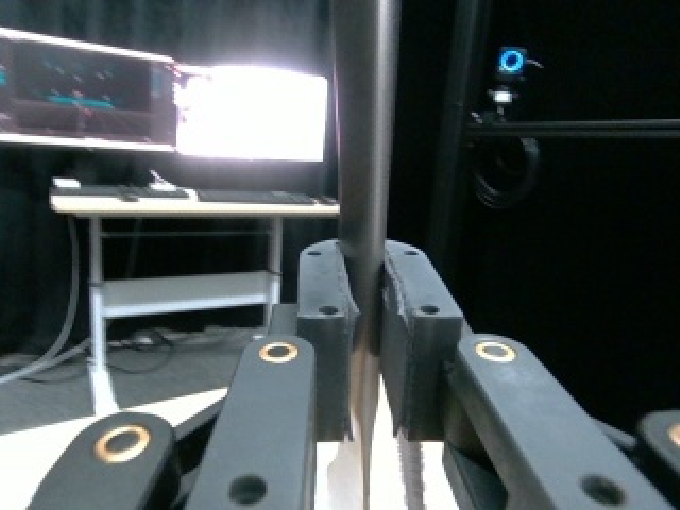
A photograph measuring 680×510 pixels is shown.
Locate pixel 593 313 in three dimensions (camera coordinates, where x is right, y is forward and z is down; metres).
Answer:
(0.679, 1.274, 0.157)

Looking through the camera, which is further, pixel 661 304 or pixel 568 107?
pixel 568 107

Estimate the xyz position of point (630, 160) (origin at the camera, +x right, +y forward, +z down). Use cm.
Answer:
(74.1, 122.2, -24.3)

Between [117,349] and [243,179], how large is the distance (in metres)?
0.938

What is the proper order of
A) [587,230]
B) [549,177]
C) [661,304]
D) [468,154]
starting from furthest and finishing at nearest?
1. [468,154]
2. [549,177]
3. [587,230]
4. [661,304]

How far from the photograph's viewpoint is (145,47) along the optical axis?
1.800 meters

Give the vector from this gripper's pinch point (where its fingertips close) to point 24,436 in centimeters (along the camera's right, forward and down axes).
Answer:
(-33.1, 34.1, 18.2)

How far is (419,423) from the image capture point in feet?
0.263

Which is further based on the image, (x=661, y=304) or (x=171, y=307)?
(x=171, y=307)

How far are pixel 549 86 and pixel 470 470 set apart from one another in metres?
1.587

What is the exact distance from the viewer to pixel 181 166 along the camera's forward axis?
76.18 inches

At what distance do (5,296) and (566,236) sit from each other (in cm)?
202.0

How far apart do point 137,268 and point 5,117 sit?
0.748 meters

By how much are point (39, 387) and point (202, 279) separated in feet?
2.366

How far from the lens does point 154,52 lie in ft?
5.955

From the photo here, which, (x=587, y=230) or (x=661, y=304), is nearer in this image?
(x=661, y=304)

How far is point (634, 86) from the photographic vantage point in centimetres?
123.1

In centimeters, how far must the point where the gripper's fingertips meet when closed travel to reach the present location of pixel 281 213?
152.4

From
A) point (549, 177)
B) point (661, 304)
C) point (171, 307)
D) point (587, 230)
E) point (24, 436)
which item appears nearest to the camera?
point (24, 436)

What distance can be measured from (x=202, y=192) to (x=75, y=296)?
0.733m

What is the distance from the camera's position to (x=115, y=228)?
186.0 cm

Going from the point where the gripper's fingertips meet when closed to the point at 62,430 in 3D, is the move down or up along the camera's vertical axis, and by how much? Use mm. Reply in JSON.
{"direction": "down", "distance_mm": 181}

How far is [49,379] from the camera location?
1.680 meters

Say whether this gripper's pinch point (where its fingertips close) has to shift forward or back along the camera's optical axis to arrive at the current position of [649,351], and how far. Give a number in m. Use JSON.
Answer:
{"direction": "forward", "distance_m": 1.043}

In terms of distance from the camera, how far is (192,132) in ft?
5.822

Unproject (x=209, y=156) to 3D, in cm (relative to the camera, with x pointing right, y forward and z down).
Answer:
(-52.9, 182.7, -39.9)

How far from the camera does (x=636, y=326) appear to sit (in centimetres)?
118.3
